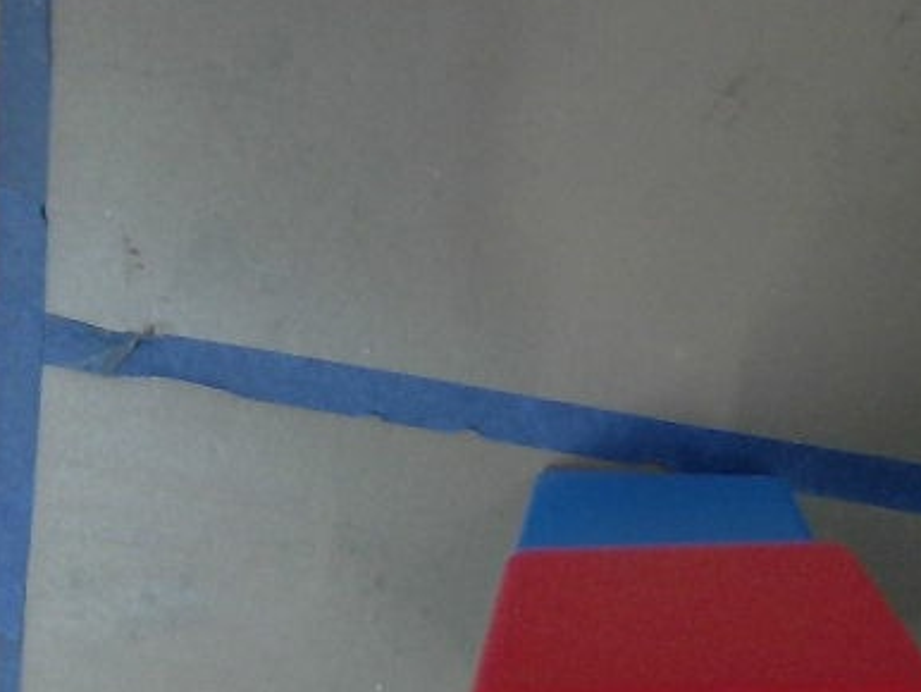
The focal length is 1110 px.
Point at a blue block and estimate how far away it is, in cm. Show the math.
Pixel: (580, 507)
Opposite edges: (527, 510), (794, 502)
Apparent span = √((794 − 527)² + (510 − 502)²) = 267 px
Real span ≈ 4.7 cm
Distance = focal length × real span ÷ apparent span = 1110 × 4.7 ÷ 267 = 19.5 cm
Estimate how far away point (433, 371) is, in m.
0.208
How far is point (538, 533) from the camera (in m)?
0.179
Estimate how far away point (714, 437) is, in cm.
21.0
